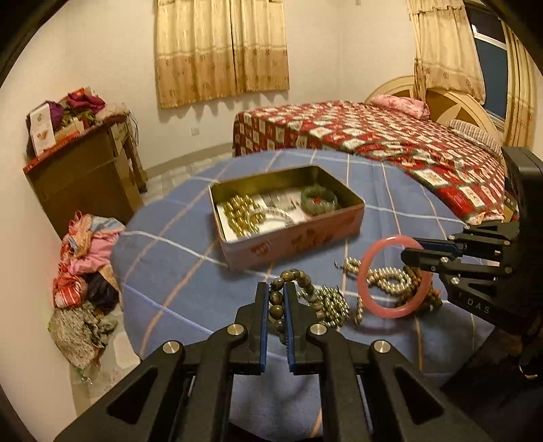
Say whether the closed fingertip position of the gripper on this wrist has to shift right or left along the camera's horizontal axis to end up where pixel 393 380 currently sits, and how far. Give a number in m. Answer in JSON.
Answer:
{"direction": "right", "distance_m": 0.035}

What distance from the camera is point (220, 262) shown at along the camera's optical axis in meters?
0.259

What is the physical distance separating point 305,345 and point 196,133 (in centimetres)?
241.3

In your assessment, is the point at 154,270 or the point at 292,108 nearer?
the point at 154,270

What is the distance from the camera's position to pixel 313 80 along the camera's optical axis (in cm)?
220.5

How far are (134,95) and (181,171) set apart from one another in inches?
40.14

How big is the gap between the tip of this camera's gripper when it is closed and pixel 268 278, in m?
0.111

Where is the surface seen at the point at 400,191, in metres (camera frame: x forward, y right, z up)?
(0.373, 0.265, 0.089)

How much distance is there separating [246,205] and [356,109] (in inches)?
65.48

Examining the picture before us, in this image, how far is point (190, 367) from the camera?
57mm

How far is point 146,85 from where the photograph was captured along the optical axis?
4.513ft

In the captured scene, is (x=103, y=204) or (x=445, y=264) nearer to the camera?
(x=445, y=264)

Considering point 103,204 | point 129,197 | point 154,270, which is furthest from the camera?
point 129,197

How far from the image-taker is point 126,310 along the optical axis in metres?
0.196

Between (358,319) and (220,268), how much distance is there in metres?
0.171

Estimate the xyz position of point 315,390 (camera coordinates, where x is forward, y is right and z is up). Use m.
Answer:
(0.136, 0.035, -0.130)

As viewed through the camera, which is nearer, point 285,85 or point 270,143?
point 270,143

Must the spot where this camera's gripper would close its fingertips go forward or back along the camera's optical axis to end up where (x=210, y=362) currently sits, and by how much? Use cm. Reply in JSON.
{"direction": "back", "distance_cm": 7.7}

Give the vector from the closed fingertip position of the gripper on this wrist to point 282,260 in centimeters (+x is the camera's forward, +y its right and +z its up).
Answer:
(13.0, 1.1, 0.2)

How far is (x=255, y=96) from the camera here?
6.763ft

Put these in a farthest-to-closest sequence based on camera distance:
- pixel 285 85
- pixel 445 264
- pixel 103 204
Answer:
pixel 285 85 → pixel 103 204 → pixel 445 264

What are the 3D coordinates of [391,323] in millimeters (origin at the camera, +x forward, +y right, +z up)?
(182, 125, -94)

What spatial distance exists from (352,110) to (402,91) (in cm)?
117.9

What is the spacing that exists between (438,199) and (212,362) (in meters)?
0.488

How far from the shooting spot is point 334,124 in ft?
2.644

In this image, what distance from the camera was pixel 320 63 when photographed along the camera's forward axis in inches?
81.12

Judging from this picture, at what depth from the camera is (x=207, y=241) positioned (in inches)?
11.32
